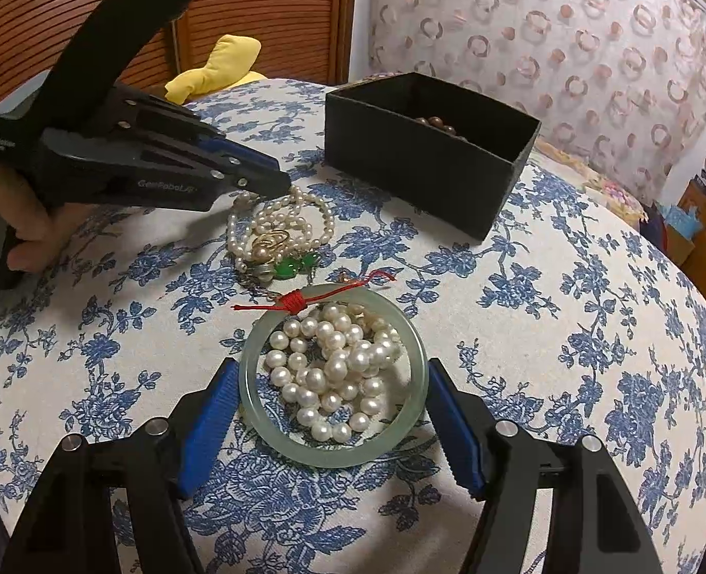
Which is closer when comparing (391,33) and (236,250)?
(236,250)

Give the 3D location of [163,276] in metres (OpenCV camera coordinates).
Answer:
(-0.101, -0.005, 0.148)

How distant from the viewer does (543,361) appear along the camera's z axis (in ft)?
0.444

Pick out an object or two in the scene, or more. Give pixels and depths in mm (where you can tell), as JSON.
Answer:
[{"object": "long pearl necklace", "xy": [282, 226]}, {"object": "pale green jade bangle", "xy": [333, 452]}, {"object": "yellow plush toy", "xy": [215, 66], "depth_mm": 480}, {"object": "red cord", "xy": [297, 303]}, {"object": "black box", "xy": [416, 164], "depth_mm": 176}, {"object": "slatted wooden door", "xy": [25, 4]}]

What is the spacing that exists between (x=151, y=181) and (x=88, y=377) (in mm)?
98

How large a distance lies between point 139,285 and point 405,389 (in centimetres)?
14.4

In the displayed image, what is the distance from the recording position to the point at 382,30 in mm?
1647

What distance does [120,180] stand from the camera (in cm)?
8.8

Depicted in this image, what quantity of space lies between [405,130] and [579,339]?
0.508ft

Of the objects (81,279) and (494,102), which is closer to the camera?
(81,279)

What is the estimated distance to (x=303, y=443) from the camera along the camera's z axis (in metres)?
0.107

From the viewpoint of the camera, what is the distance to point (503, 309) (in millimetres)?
154

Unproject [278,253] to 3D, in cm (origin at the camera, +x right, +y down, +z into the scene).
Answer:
(-3.6, -1.6, 15.1)

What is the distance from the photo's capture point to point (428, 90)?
24.5cm

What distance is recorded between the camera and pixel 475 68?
152.9 cm

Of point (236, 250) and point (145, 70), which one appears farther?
point (145, 70)

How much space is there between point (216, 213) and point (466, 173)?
5.94 inches

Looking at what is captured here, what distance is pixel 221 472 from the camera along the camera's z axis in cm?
9.6
